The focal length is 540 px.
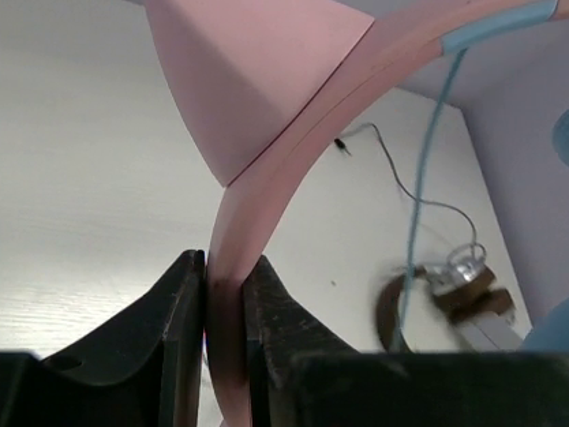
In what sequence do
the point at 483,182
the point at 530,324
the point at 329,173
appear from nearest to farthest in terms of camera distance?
the point at 329,173
the point at 530,324
the point at 483,182

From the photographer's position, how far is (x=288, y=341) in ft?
0.280

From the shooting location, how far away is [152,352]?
0.078m

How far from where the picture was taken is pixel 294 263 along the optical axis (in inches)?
24.70

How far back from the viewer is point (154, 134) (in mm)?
591

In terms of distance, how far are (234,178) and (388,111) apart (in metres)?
0.772

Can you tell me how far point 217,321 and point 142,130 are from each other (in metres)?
0.494

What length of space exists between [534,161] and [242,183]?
871mm

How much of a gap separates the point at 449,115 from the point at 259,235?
35.65 inches

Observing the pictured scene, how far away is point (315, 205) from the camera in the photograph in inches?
27.05

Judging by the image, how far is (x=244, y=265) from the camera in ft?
0.404

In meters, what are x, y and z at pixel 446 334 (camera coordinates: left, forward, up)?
(-0.212, 0.721, -0.159)

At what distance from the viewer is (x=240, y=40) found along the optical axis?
112 millimetres

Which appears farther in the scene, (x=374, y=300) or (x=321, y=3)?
(x=374, y=300)

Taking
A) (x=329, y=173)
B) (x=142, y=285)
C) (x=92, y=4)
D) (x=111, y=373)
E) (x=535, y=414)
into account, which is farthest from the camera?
(x=329, y=173)

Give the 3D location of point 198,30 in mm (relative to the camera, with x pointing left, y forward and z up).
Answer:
(18, 112, 39)

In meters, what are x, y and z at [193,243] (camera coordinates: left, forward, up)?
(0.098, 0.562, -0.032)

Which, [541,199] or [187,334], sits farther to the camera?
[541,199]

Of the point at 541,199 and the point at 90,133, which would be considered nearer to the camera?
the point at 90,133

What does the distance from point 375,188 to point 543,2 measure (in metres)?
0.658

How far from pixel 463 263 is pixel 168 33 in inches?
26.09

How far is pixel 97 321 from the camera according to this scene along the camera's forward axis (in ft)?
1.549

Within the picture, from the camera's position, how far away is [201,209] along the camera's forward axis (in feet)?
1.920
